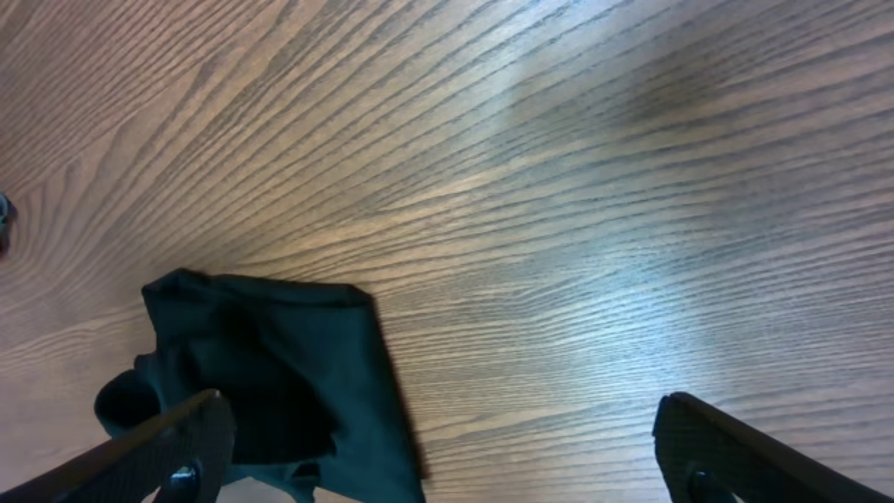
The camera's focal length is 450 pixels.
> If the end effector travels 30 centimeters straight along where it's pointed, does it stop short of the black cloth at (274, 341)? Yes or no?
No
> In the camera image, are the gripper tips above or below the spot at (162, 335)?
Below
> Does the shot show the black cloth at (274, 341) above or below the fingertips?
Above
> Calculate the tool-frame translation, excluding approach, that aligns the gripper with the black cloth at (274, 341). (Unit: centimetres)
12.5 centimeters left, 12.8 centimeters down
